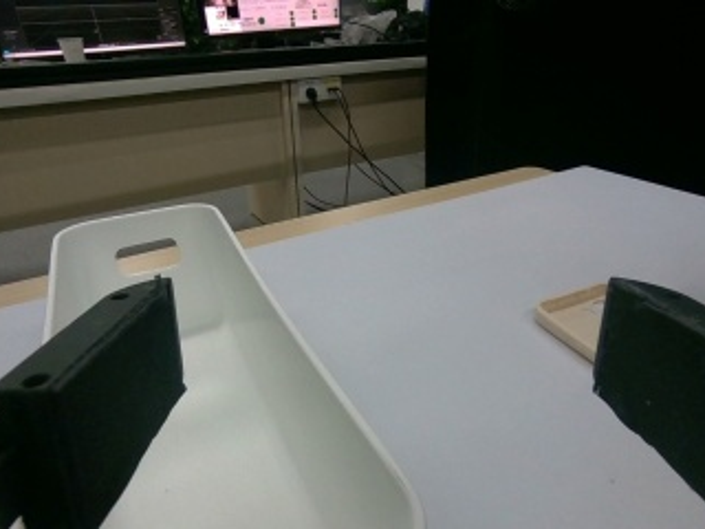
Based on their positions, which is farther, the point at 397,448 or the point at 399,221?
the point at 399,221

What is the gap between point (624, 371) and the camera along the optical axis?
0.09 meters

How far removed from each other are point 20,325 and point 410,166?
79.00 inches

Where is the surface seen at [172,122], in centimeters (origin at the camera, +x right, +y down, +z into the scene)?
(-62.1, -49.1, 165.0)

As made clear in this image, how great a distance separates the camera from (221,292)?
0.35 m

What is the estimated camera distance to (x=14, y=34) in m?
1.70

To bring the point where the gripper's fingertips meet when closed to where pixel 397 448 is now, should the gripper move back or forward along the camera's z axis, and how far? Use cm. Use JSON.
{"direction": "forward", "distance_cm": 14.2}

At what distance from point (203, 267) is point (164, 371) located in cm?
26.5

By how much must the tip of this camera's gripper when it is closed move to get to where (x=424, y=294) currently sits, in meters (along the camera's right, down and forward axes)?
(0.051, 0.017, 0.286)

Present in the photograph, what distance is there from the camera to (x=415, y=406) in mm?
283

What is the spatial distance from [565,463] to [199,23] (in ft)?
6.70

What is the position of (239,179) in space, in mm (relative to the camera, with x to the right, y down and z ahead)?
(-434, -325, 1834)

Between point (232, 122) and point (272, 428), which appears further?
point (232, 122)

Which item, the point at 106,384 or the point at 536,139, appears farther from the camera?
the point at 536,139

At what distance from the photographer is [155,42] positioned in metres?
1.86

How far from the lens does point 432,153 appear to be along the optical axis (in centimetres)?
160.1

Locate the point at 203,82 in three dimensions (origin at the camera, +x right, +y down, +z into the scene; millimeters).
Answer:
(-355, -434, 1140)

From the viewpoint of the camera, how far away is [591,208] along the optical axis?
554mm

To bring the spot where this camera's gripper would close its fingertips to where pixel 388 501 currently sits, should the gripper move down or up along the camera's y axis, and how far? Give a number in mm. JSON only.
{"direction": "down", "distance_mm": 61}

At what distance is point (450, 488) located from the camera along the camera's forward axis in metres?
0.23

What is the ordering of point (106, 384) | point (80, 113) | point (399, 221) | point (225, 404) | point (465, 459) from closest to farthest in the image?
1. point (106, 384)
2. point (465, 459)
3. point (225, 404)
4. point (399, 221)
5. point (80, 113)

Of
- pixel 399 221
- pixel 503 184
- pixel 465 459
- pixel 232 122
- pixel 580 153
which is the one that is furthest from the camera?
pixel 232 122

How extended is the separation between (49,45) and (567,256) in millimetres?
2020

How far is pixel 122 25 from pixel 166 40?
16.0 cm

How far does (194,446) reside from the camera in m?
0.26

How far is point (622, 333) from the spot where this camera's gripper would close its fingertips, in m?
0.05

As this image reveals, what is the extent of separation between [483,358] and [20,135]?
1.67 m
